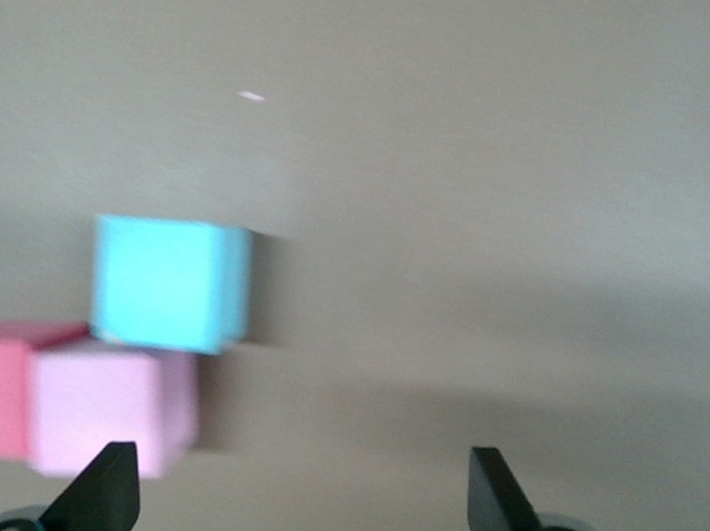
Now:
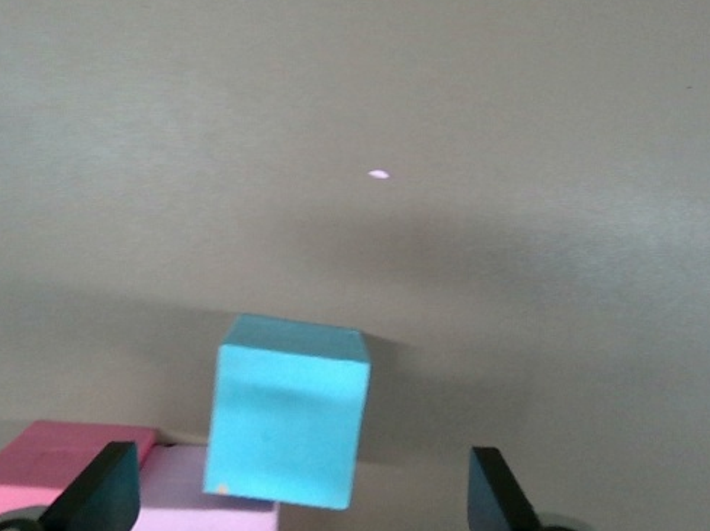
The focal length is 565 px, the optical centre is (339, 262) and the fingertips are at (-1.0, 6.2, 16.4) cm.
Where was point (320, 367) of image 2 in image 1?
[181, 236]
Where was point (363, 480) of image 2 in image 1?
[255, 361]
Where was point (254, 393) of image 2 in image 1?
[129, 260]
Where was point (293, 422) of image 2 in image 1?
[163, 282]
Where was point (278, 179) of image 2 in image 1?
[150, 101]
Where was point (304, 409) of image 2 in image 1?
[170, 271]
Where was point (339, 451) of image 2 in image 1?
[199, 303]
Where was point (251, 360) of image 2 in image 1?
[123, 232]
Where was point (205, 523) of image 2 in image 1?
[102, 366]
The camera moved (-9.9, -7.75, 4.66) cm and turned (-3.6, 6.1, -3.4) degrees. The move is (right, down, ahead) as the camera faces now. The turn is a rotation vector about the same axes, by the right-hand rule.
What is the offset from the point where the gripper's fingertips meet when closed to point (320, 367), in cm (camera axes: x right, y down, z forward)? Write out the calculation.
Same point in image 1: (181, 236)
Lens distortion: small
Without the rotation = (181, 236) rotated by (3.6, -6.1, 3.4) degrees = (116, 187)
Shift in x = 116 - 320 = -204 px
Pixels from centre = 116 - 339 = -223 px
Depth = (focal length × move right - pixels from centre × move ahead) / shift = (565 × (-9.9) - (-223) × 4.66) / (-204) = (-5593.5 - (-1039.18)) / (-204) = -4554.32 / (-204) = 22.3 cm
Right of the camera = (x - centre x) × depth / focal length = (320 - 339) × 22.3 / 565 = -0.7 cm
Down from the camera = (y - centre y) × depth / focal length = (367 - 262) × 22.3 / 565 = 4.1 cm
From the fingertips = (right, down, depth) - fingertips = (-0.7, 4.1, 22.3) - (-1.0, 6.2, 16.4) = (0.3, -2.1, 5.9) cm
Is that point where the fingertips would close? no
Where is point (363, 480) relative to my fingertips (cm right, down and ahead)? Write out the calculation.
Same point in image 1: (255, 361)
Lens distortion: small
Without the rotation = (255, 361) rotated by (3.6, -6.1, 3.4) degrees = (189, 320)
Shift in x = 189 - 363 = -174 px
Pixels from centre = 189 - 339 = -150 px
Depth = (focal length × move right - pixels from centre × move ahead) / shift = (565 × (-9.9) - (-150) × 4.66) / (-174) = (-5593.5 - (-699)) / (-174) = -4894.5 / (-174) = 28.1 cm
Right of the camera = (x - centre x) × depth / focal length = (363 - 339) × 28.1 / 565 = 1.2 cm
Down from the camera = (y - centre y) × depth / focal length = (480 - 262) × 28.1 / 565 = 10.8 cm
From the fingertips = (right, down, depth) - fingertips = (1.2, 10.8, 28.1) - (-1.0, 6.2, 16.4) = (2.2, 4.6, 11.7) cm
Is that point where the fingertips would close? no
